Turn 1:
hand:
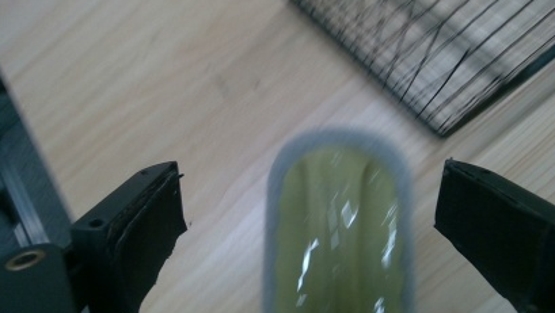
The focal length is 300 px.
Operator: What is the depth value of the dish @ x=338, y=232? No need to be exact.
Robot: ~6 in
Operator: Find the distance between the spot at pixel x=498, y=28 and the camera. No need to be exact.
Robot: ~7 in
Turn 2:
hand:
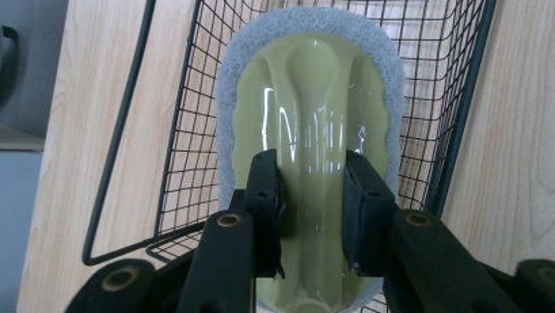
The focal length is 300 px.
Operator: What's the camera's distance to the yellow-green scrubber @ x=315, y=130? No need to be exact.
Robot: ~3 in
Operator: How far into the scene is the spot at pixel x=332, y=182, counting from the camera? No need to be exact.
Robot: ~3 in
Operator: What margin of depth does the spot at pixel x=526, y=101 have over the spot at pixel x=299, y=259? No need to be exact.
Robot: ~3 in
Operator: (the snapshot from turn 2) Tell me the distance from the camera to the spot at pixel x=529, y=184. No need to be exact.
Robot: ~7 in
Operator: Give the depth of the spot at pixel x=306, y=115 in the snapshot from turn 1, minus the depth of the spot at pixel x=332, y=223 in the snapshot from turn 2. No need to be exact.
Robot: 4 in
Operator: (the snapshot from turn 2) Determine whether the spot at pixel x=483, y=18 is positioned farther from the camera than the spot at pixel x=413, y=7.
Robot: no
